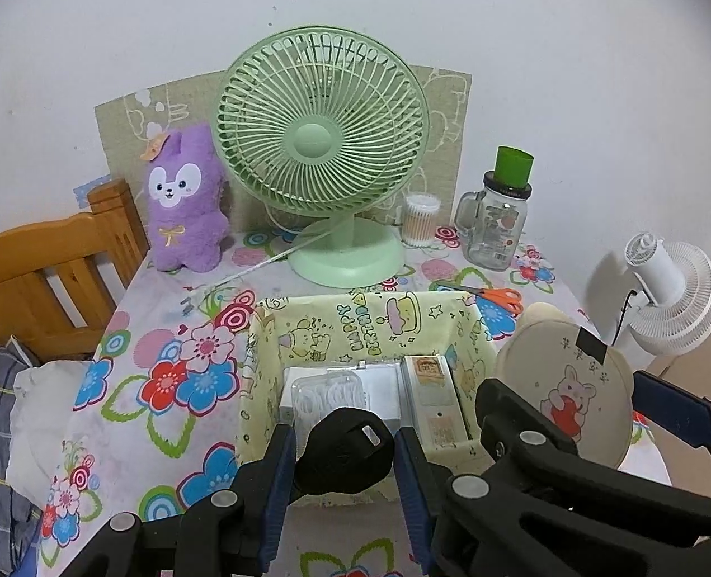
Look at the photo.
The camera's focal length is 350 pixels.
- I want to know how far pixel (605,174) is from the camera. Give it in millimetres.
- ~561 millimeters.
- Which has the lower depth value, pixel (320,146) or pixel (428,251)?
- Pixel (320,146).
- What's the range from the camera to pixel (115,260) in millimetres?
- ~523 millimeters.
